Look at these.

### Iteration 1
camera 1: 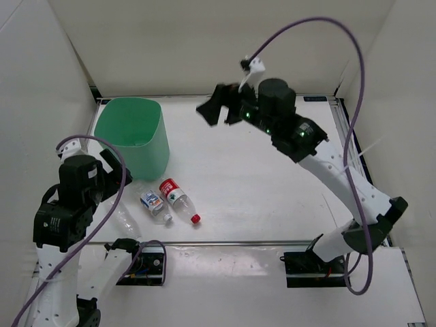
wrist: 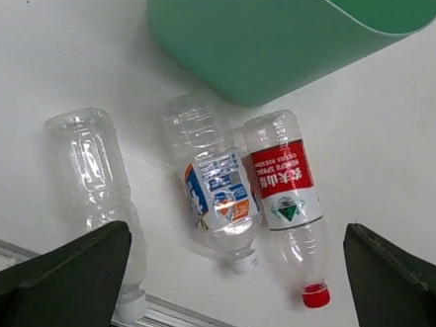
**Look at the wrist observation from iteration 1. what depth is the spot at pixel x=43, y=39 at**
16.7 inches


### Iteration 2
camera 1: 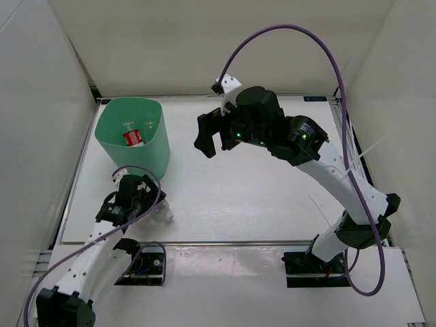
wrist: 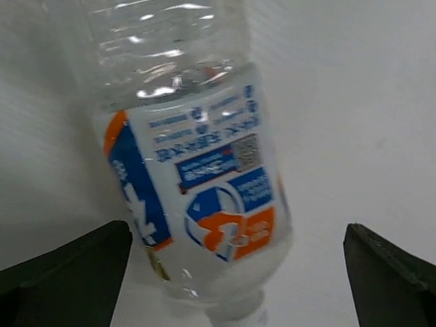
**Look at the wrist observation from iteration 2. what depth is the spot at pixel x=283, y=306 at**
9.8 inches


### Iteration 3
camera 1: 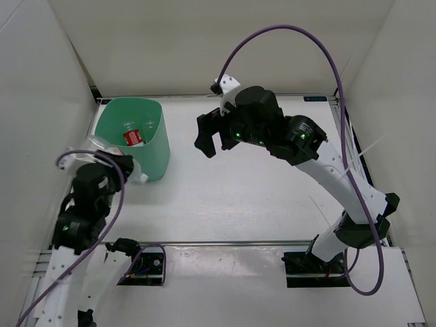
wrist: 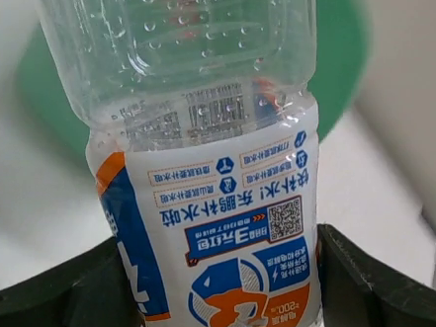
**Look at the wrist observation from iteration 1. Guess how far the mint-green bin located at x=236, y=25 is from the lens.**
11.5 inches

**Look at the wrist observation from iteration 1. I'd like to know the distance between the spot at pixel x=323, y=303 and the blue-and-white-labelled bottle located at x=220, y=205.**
7.1 inches

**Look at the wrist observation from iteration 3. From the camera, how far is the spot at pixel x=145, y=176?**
3.7 inches

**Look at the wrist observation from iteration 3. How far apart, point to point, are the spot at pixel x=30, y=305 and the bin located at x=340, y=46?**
13.6 inches

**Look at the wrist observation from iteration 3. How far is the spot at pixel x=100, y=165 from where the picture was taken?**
3.9 inches

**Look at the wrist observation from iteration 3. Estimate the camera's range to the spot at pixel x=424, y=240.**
34.8 inches

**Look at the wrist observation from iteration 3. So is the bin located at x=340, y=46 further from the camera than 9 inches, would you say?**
Yes

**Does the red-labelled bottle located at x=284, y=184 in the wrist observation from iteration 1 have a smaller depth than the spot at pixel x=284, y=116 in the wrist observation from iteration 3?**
No

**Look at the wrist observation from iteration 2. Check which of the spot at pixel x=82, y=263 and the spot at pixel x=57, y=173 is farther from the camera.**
The spot at pixel x=57, y=173

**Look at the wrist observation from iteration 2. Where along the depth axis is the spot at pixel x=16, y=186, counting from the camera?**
6.9 inches

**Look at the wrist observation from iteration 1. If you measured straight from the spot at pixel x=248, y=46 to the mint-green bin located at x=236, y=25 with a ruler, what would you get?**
0.9 inches

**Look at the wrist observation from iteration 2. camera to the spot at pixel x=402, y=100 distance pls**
9.6 inches

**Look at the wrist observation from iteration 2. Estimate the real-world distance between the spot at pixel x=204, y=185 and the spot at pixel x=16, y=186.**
3.6 inches

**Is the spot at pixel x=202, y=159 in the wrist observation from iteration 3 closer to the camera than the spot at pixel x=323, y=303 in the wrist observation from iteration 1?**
Yes

